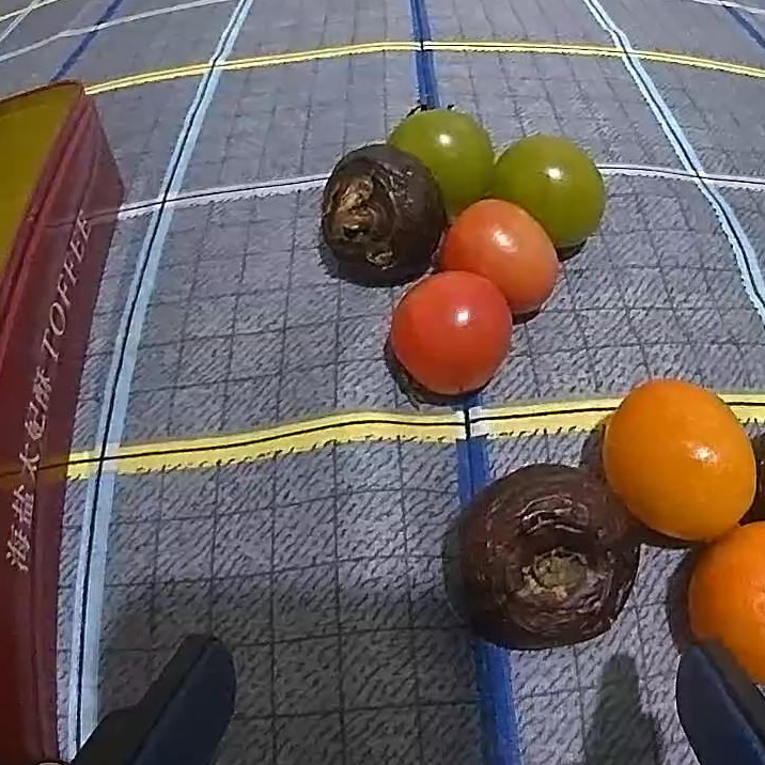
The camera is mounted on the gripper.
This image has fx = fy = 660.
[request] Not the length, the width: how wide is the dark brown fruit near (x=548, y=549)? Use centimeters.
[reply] 3.8 centimeters wide.
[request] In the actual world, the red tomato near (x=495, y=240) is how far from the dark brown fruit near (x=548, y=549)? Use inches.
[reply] Approximately 3.4 inches.
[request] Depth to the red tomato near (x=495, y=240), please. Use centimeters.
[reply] Approximately 16.7 centimeters.
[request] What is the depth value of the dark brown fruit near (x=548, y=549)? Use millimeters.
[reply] Roughly 130 millimeters.
